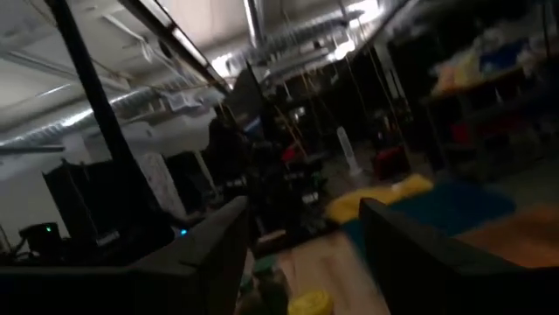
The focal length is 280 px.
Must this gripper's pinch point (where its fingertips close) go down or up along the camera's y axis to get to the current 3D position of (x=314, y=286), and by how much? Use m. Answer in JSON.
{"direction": "down", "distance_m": 0.217}

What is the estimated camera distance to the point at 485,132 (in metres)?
3.086

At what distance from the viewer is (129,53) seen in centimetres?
374.9

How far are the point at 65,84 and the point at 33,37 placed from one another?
0.970m

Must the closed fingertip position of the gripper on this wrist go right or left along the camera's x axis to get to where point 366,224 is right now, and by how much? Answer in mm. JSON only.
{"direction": "right", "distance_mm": 20}

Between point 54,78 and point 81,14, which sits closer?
point 81,14

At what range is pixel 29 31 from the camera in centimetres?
275.8

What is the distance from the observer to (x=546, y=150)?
9.675 feet

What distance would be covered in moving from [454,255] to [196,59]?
14.413 feet

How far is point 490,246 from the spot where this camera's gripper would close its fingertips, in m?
0.404

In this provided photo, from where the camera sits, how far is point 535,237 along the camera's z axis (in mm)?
382

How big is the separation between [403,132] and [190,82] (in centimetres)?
348.7

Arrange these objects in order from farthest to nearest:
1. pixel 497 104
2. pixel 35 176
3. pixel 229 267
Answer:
pixel 35 176, pixel 497 104, pixel 229 267

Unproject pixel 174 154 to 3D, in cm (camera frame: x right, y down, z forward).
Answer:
(-179.5, -8.2, 475.3)

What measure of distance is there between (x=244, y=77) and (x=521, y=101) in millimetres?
3066

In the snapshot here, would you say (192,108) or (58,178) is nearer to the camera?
(58,178)

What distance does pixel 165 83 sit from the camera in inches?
180.35

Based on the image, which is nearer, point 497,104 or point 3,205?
point 497,104

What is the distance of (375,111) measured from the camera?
4455mm

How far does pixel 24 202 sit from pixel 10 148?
85.3cm

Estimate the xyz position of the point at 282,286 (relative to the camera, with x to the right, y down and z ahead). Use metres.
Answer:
(0.003, 0.198, 0.440)

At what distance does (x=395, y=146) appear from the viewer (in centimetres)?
426.3

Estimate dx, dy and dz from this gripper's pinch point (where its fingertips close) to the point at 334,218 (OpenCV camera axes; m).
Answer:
(0.123, 0.130, 0.604)

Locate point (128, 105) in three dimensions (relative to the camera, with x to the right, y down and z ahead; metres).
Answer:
(-2.496, -0.882, 4.616)

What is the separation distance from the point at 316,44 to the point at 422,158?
248.3cm

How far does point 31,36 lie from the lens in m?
2.811

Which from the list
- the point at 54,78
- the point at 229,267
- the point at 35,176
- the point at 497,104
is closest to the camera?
the point at 229,267
